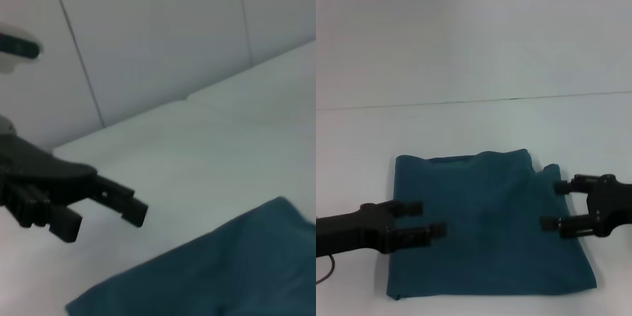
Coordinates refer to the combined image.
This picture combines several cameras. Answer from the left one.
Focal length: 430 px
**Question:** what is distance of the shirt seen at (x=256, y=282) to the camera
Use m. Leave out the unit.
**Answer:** 0.377

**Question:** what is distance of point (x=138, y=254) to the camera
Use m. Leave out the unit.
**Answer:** 0.454

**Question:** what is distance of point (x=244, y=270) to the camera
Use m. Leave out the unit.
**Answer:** 0.394

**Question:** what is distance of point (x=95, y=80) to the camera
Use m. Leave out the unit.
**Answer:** 0.850

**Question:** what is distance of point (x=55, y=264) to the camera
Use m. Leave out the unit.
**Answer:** 0.479

